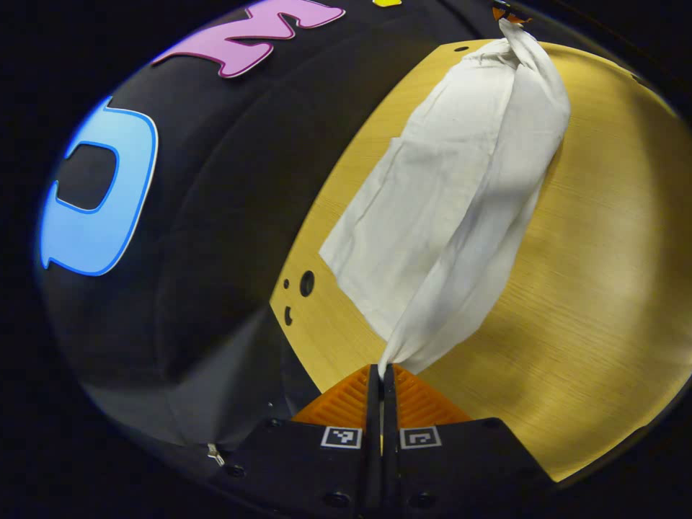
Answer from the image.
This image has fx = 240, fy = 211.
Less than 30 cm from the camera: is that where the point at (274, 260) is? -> Nope
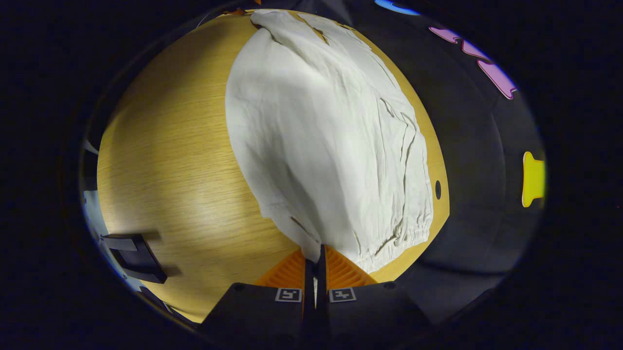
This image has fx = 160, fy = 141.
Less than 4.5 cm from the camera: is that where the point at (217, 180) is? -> Nope
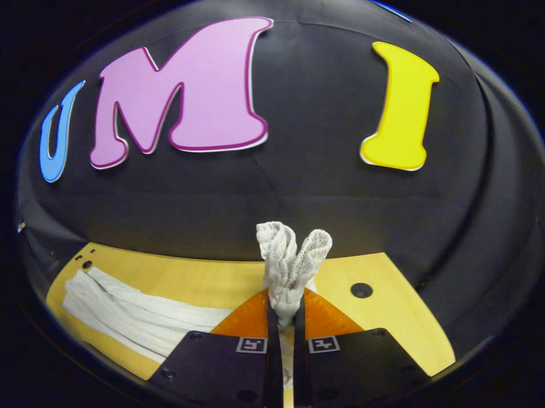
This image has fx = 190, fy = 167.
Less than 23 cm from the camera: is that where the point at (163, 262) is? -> Nope
